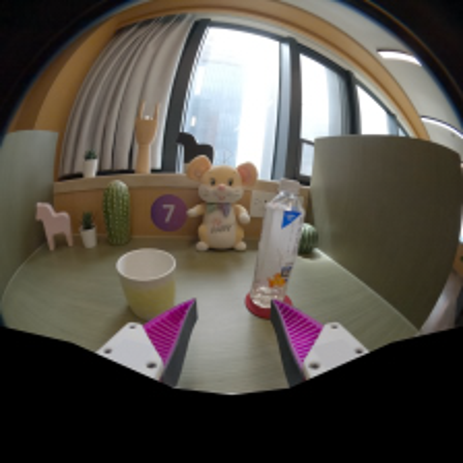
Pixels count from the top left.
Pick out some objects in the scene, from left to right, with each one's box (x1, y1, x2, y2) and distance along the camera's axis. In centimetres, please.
small potted plant: [79, 211, 97, 248], 39.3 cm
green cactus: [81, 211, 95, 229], 40.1 cm
small potted plant: [83, 149, 97, 178], 43.2 cm
green cactus: [85, 149, 97, 161], 41.5 cm
green cactus: [103, 180, 130, 246], 40.8 cm
yellow white cup: [116, 248, 176, 320], 20.4 cm
wooden hand model: [134, 101, 159, 174], 50.5 cm
purple round number sign: [151, 194, 186, 232], 53.7 cm
plush mouse toy: [186, 155, 258, 250], 44.2 cm
clear plastic bottle: [246, 178, 306, 318], 23.9 cm
red round coaster: [246, 294, 291, 318], 27.4 cm
white wall socket: [250, 190, 277, 217], 57.8 cm
green cactus: [298, 223, 318, 254], 52.2 cm

